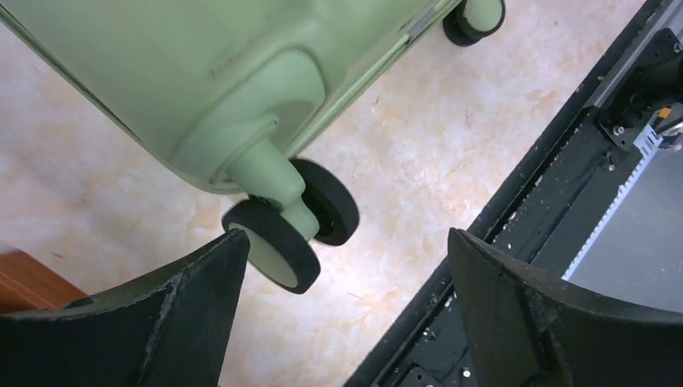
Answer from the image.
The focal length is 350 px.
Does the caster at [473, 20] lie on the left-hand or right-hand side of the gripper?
Right
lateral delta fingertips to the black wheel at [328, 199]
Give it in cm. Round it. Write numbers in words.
One centimetre to the left
